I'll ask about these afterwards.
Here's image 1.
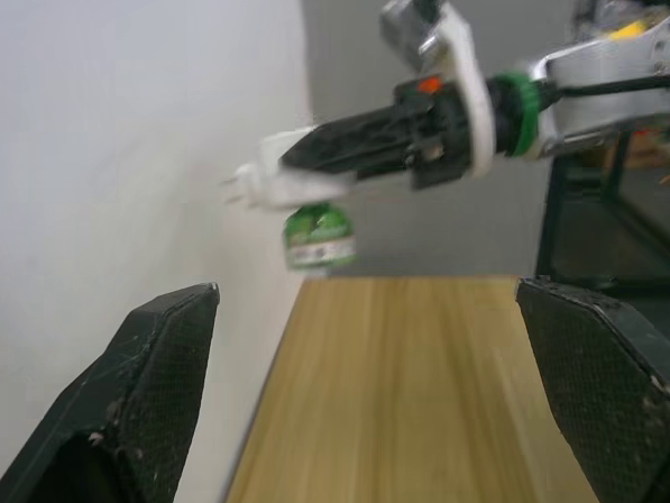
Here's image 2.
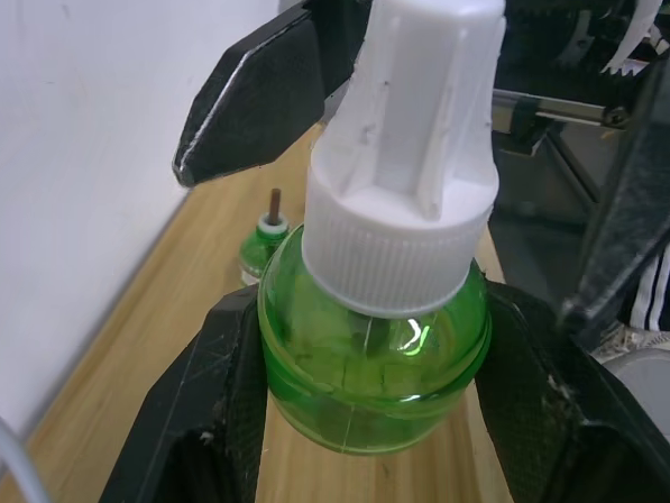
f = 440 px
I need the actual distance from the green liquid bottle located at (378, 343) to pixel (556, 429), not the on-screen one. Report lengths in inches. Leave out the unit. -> 1.1
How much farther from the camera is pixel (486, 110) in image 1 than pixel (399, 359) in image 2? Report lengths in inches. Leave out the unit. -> 6.2
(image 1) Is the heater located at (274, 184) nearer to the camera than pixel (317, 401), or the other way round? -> heater located at (274, 184)
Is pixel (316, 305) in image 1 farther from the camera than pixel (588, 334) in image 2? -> yes
